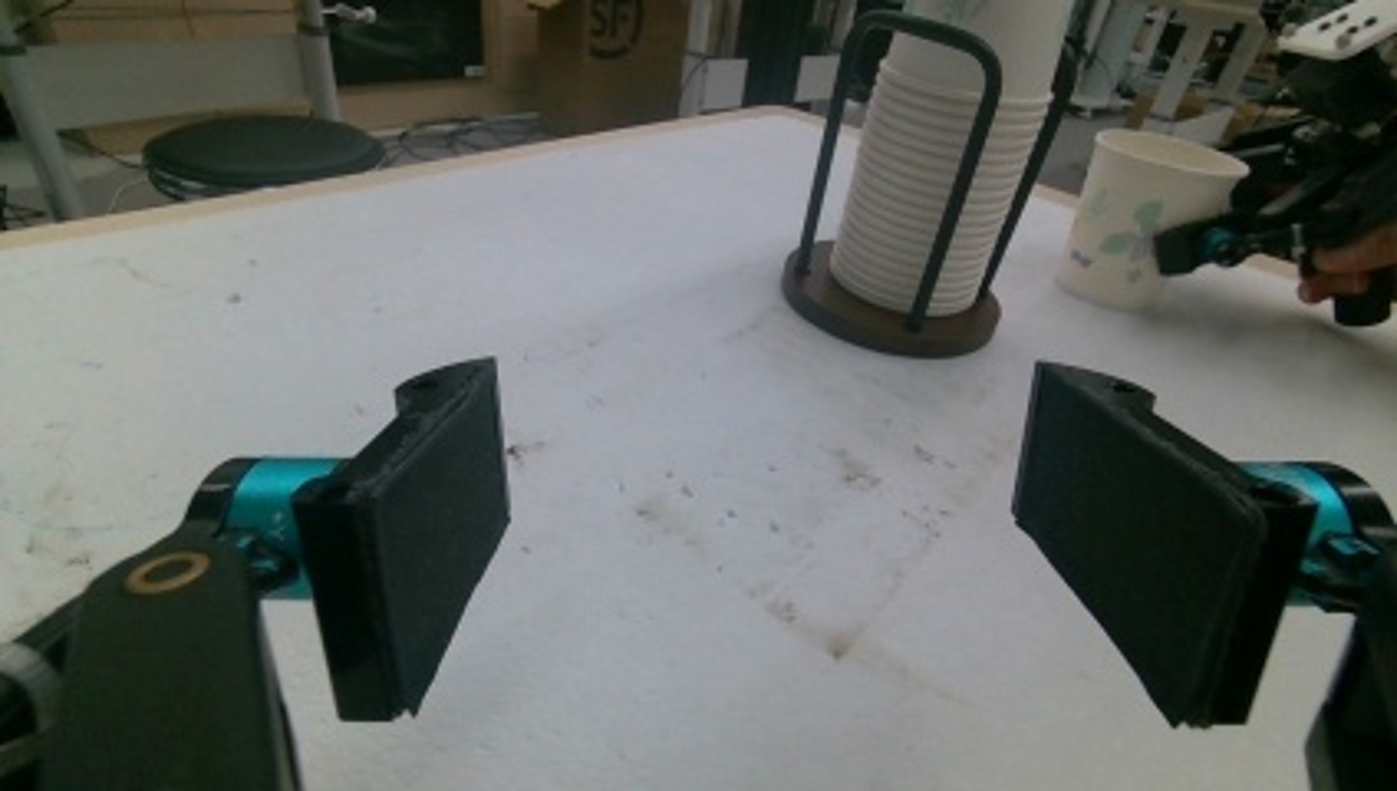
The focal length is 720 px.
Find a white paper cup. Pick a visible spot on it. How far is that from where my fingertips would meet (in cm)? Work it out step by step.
Where the fingertips would meet: pixel (760, 443), depth ≈ 11.4 cm
White paper cup: pixel (1161, 182), depth ≈ 35.8 cm
Forward = object depth - fingertip depth = 35.8 - 11.4 = 24.4 cm
Right of the fingertips ≈ 22.3 cm
Down from the fingertips ≈ -11.5 cm
Straight-line distance = sqrt(forward^2 + right^2 + down^2) = sqrt(24.4^2 + 22.3^2 + (-11.5)^2) = 35.0 cm
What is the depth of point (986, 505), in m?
0.24
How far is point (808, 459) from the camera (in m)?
0.25
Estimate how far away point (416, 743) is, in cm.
15.4
